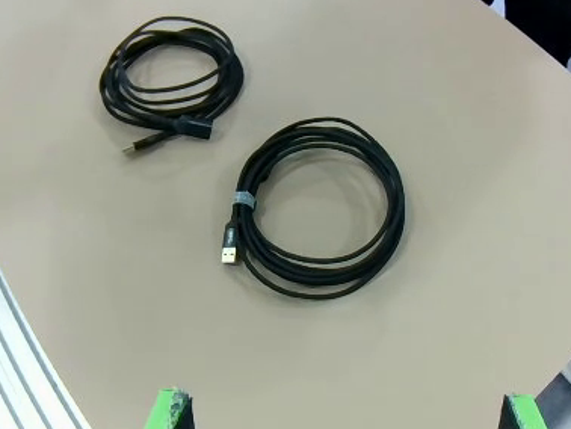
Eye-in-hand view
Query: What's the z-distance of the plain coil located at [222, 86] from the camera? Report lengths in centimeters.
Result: 50.5 cm
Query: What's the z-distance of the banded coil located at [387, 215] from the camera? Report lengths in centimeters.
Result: 44.8 cm
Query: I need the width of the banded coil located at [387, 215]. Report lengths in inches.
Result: 5.6 in
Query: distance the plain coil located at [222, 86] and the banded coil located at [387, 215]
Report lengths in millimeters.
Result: 206 mm
